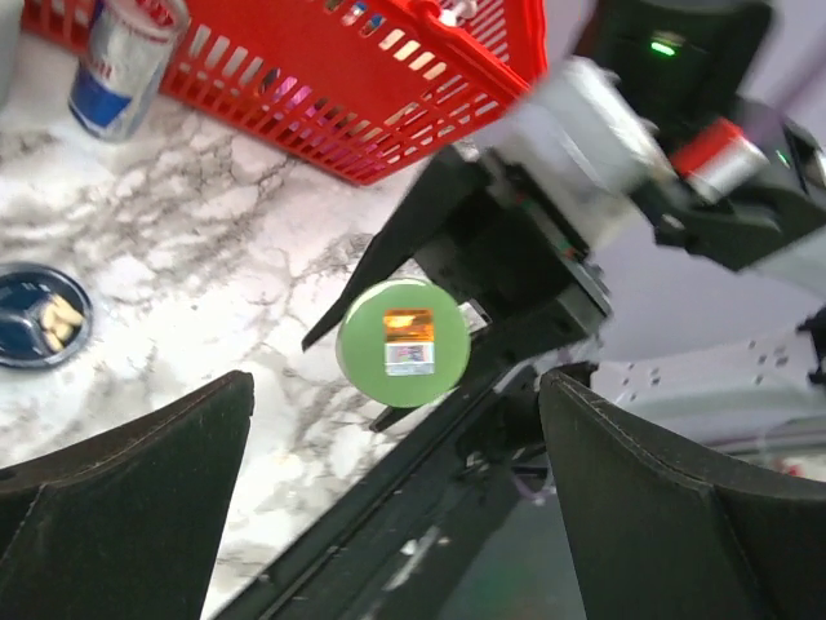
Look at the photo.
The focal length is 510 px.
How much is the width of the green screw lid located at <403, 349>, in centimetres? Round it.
5 centimetres
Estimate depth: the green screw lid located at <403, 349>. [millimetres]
186 millimetres
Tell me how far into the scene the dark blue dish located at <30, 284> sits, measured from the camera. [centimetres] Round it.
34 centimetres
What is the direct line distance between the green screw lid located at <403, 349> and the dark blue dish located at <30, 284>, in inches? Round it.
12 inches
